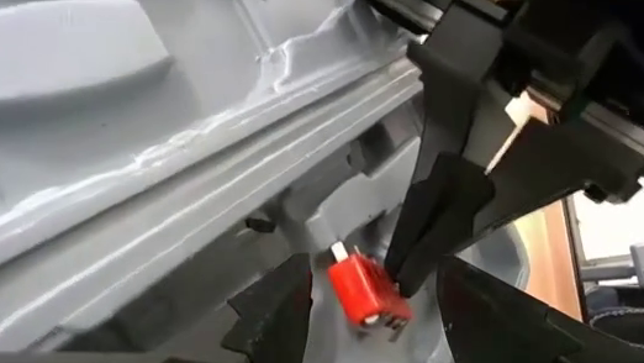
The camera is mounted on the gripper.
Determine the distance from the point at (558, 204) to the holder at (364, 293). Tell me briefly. Roughly 305 millimetres in a straight line.
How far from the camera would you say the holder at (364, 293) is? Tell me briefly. Approximately 125 millimetres.
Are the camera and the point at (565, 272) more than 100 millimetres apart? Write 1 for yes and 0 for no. 1
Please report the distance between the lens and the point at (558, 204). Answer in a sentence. The camera is 353 millimetres from the point at (558, 204).
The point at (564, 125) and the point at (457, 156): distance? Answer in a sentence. I'd say 30 millimetres.
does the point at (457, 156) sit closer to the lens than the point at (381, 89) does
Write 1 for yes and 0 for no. 1
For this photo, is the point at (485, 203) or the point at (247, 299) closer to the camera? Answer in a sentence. The point at (247, 299) is in front.
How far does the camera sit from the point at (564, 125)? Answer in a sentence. That's 98 millimetres.
